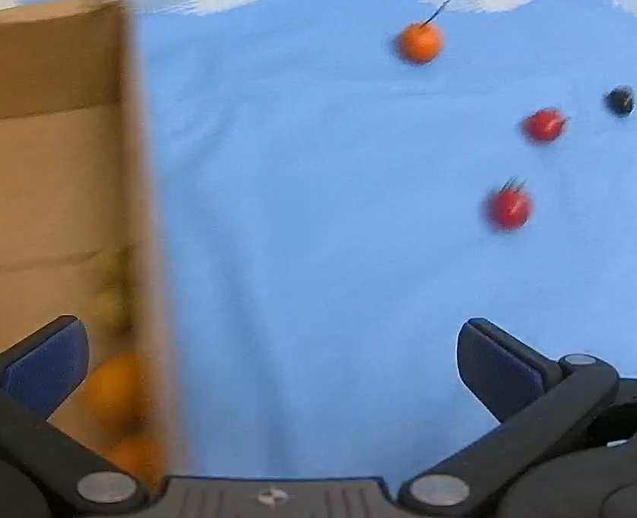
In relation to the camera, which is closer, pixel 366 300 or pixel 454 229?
pixel 366 300

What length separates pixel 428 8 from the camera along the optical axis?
21.11 inches

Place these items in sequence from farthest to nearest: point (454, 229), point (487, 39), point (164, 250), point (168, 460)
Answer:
point (487, 39) > point (454, 229) > point (164, 250) > point (168, 460)

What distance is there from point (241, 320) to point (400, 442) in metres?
0.130

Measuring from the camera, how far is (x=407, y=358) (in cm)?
36.9

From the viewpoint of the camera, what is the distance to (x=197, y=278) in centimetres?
38.1

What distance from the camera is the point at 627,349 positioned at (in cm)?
38.4

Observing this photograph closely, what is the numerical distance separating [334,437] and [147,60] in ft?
1.152

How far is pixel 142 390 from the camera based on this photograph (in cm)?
28.1

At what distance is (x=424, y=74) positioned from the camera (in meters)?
0.491

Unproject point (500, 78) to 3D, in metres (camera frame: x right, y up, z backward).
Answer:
(0.176, 0.166, -0.501)

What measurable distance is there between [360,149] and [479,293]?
0.148 meters

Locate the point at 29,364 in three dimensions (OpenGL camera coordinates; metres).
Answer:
(-0.059, -0.023, -0.106)

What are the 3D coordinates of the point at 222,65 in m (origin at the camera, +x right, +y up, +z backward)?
(-0.084, 0.168, -0.470)

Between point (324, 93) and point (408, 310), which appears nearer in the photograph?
point (408, 310)

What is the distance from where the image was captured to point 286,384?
1.156ft

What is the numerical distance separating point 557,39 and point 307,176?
13.26 inches

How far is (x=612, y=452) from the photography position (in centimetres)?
6.7

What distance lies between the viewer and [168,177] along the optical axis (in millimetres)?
418

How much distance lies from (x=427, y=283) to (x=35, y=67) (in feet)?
1.048

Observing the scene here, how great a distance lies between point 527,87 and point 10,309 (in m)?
0.478

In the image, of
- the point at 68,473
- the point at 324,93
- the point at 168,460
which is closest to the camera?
the point at 68,473

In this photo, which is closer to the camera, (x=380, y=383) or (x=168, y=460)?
(x=168, y=460)
